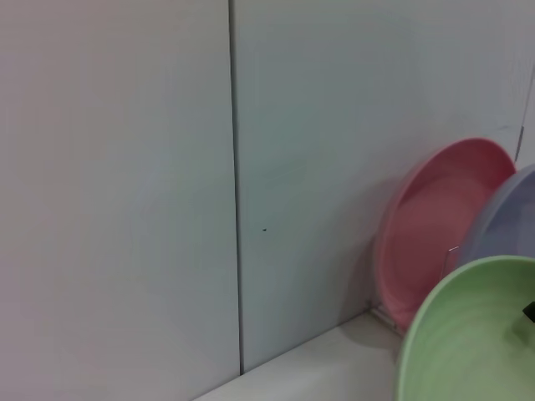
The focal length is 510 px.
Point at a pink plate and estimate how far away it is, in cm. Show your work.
Location: (435, 226)
Edge pixels: (379, 294), (486, 139)
Apparent size = sqrt((486 - 379)^2 + (294 - 139)^2) = 188 px
Physical size: about 17.1 cm
Depth = focal length * physical size / apparent size = 510 * 17.1 / 188 = 46.4 cm
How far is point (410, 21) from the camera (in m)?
0.439
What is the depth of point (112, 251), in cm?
33.9
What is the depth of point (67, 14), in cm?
27.5
